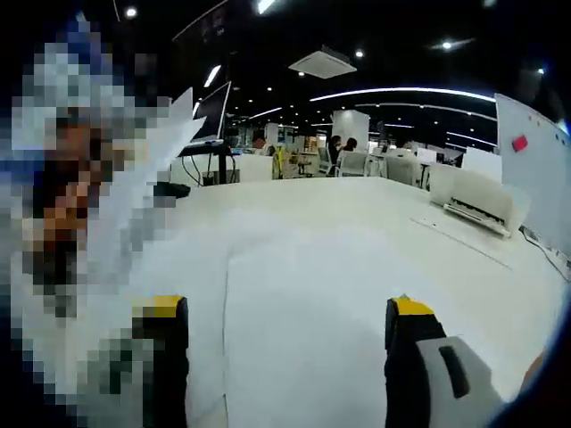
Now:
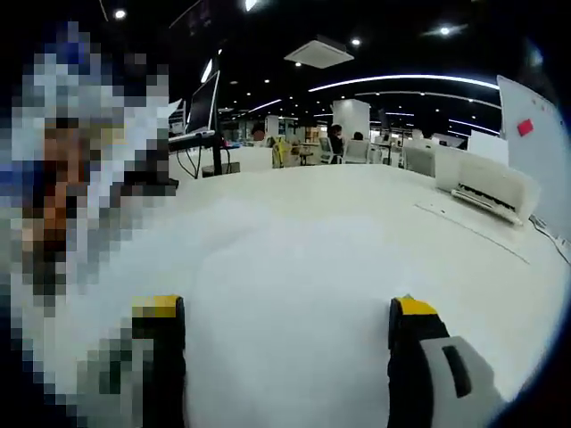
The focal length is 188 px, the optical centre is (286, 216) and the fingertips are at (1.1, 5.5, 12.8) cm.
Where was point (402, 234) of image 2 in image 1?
[397, 243]
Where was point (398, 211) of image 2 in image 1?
[394, 224]
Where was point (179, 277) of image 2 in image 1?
[191, 283]
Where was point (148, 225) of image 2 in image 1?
[160, 231]
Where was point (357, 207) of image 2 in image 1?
[358, 218]
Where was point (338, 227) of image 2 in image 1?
[342, 236]
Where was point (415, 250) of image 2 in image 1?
[408, 257]
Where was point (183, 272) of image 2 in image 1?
[195, 278]
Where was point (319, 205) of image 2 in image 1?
[324, 216]
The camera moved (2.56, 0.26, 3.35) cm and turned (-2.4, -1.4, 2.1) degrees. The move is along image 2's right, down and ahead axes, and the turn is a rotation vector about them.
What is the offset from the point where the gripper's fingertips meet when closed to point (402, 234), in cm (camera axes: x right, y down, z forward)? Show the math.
Match in image 1: (397, 243)
Lens distortion: too large to triangulate
Estimated depth ≈ 21.0 cm
Right of the camera ≈ 15.1 cm
Down from the camera ≈ 2.3 cm
Offset = (right, down, depth) − fingertips = (15.1, 2.3, 21.0) − (1.1, 5.5, 12.8) = (14.0, -3.2, 8.2) cm
Between the fingers? no
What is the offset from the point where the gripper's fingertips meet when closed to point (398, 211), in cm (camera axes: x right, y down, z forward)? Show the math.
Match in image 1: (394, 224)
Lens distortion: too large to triangulate
Estimated depth ≈ 28.3 cm
Right of the camera ≈ 19.3 cm
Down from the camera ≈ -0.8 cm
Offset = (right, down, depth) − fingertips = (19.3, -0.8, 28.3) − (1.1, 5.5, 12.8) = (18.2, -6.3, 15.5) cm
Between the fingers? no
